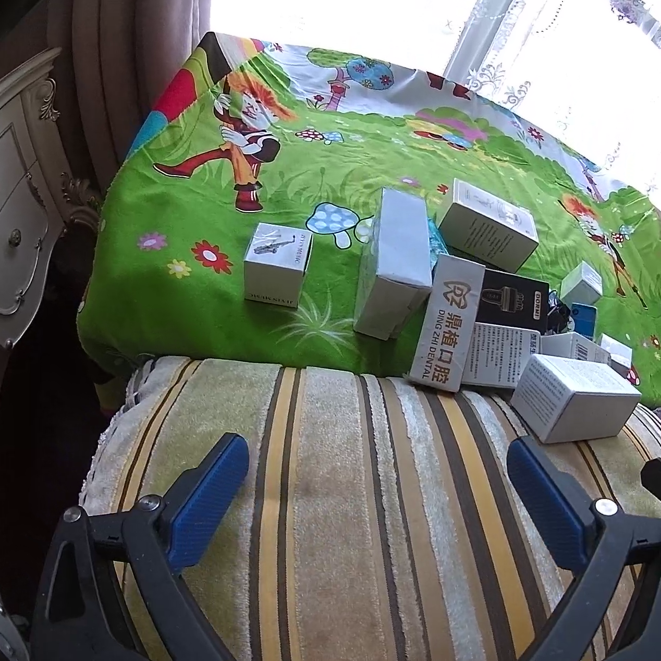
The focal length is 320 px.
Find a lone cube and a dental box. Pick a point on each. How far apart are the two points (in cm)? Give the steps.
Lone cube: pixel (277, 265), depth ≈ 19.0 cm
Dental box: pixel (448, 322), depth ≈ 18.3 cm
Offset across the image ≈ 11.0 cm
Depth offset = 19.0 - 18.3 = 0.7 cm
Distance = √(offset across the image² + depth offset²) = √(11.0² + 0.7²) = 11.0 cm
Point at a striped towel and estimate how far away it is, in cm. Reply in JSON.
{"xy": [341, 484], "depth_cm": 11.6}
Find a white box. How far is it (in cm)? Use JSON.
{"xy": [575, 398], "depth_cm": 14.2}
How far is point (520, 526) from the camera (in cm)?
11.2
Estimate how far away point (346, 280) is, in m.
0.25
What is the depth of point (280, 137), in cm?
33.3
